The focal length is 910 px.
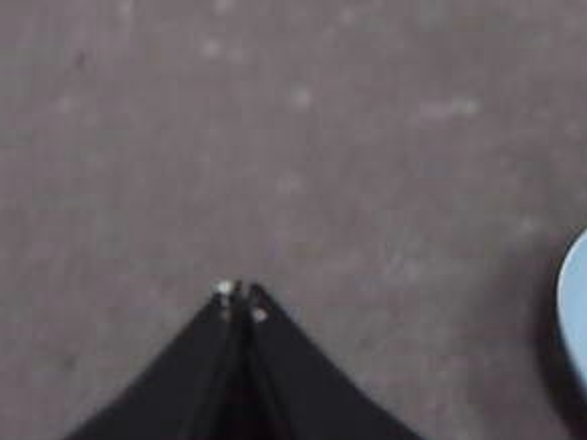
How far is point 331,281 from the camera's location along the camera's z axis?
35.9 cm

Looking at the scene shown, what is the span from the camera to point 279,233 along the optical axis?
1.259 ft

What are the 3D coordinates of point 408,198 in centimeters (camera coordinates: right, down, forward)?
(5.1, -1.0, 41.3)

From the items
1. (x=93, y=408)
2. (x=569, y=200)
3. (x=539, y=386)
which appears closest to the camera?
(x=93, y=408)

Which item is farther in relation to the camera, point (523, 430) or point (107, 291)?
point (107, 291)

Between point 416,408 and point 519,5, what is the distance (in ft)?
1.278

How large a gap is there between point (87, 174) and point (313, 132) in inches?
4.57

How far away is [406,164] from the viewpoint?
1.433 feet

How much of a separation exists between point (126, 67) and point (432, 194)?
0.646 feet

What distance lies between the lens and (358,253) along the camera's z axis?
1.231 ft

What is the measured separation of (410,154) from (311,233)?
0.087m

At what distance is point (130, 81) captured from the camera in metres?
0.494

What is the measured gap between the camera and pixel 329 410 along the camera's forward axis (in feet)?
0.313

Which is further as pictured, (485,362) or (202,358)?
(485,362)

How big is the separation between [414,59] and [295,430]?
0.468m

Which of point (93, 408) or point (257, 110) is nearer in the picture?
point (93, 408)

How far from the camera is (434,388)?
31.6 cm

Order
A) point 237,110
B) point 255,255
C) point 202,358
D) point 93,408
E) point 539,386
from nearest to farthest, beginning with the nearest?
point 202,358
point 93,408
point 539,386
point 255,255
point 237,110

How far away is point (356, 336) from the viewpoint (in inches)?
13.17

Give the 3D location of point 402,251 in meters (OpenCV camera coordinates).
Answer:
(0.044, 0.012, 0.379)

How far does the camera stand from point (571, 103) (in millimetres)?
501

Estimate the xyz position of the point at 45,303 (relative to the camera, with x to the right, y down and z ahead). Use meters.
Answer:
(-0.091, 0.031, 0.337)

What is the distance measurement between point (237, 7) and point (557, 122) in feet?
0.741
